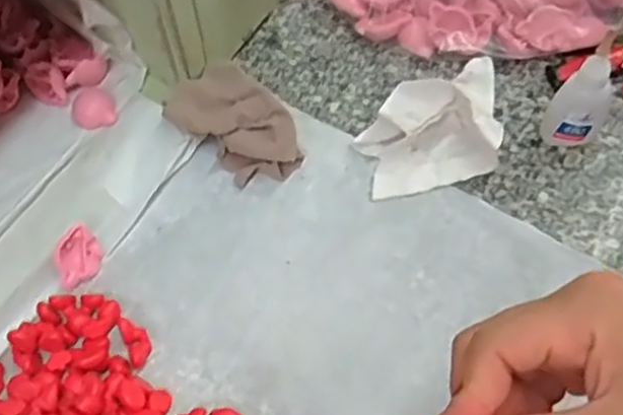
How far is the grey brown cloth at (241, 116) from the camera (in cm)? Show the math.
Endpoints: (183, 80), (286, 178)
True size ≈ 9.3 cm
Size in pixels = √((286 − 183)² + (178 − 80)²) = 142 px
Focal length ≈ 720 px
Depth = focal length × true size / size in pixels = 720 × 9.3 / 142 = 47.2 cm
